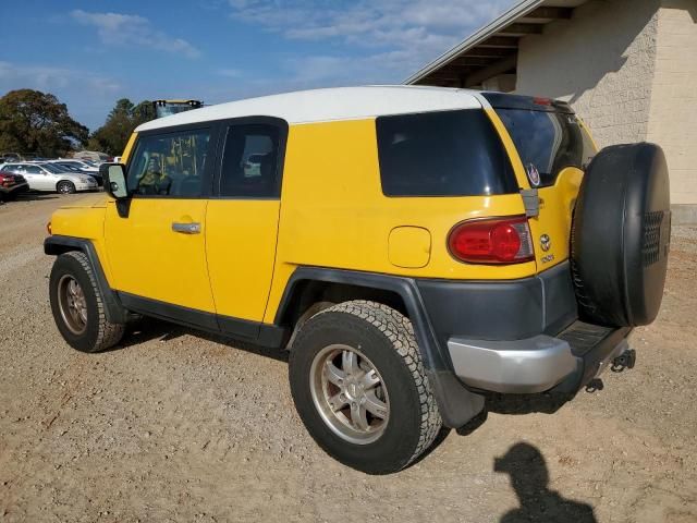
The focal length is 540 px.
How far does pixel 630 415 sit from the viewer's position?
3.34 metres

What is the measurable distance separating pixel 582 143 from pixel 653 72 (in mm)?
6303

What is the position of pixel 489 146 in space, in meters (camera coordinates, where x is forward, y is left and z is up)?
(2.40, -0.63, 0.51)

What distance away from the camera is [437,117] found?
8.32 ft

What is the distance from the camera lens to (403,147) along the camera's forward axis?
259cm

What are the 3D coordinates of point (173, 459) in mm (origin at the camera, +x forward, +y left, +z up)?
(3043, 991, -1120)

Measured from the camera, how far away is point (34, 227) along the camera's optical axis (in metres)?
13.5

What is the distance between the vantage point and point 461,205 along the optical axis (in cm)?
238

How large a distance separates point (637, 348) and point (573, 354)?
2.37m

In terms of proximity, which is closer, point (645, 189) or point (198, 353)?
point (645, 189)

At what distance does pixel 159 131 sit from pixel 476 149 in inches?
99.4

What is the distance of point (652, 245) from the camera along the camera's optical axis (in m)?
2.55

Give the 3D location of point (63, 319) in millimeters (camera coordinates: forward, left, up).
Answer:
(4727, 2507, -513)

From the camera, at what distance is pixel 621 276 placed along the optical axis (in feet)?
8.02

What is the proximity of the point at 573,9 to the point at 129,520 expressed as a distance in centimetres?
1082

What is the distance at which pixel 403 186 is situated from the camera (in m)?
2.55

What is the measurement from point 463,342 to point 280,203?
128 centimetres

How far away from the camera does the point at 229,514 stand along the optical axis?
8.50 ft

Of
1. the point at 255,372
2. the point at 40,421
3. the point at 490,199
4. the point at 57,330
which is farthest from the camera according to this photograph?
the point at 57,330

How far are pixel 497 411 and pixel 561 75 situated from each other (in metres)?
9.14

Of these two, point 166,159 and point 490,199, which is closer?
point 490,199

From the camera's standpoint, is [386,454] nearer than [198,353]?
Yes

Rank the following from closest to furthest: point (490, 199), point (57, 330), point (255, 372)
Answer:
point (490, 199), point (255, 372), point (57, 330)
